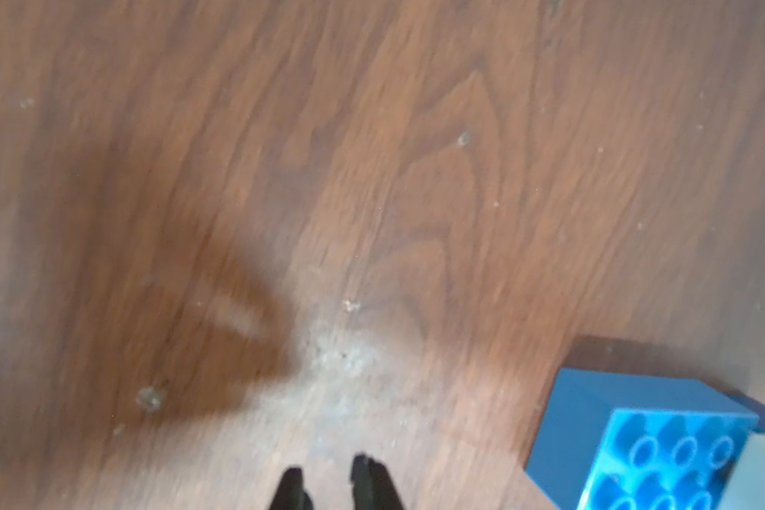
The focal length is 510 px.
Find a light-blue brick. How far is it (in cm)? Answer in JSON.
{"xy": [639, 441], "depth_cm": 12.8}
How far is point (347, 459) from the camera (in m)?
0.12
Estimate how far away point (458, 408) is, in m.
0.13
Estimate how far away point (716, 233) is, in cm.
15.1
